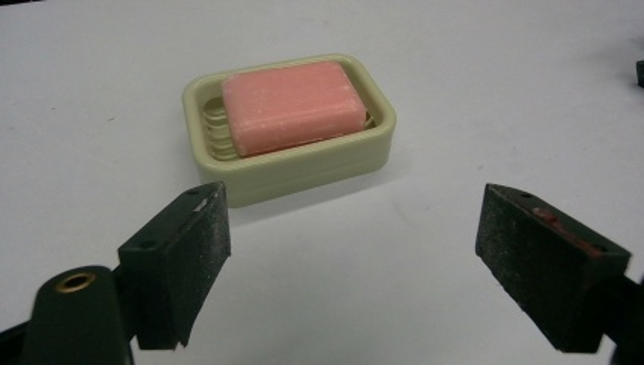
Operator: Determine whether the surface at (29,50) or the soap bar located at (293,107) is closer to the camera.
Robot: soap bar located at (293,107)
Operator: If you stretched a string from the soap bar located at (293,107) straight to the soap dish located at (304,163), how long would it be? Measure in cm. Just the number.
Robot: 3.1
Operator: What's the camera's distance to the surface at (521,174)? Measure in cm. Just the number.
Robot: 22.1
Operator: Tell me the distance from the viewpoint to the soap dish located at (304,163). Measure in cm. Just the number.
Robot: 18.6
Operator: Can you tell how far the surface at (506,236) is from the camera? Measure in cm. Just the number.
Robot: 8.4
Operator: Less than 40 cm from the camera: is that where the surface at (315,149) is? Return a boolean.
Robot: True
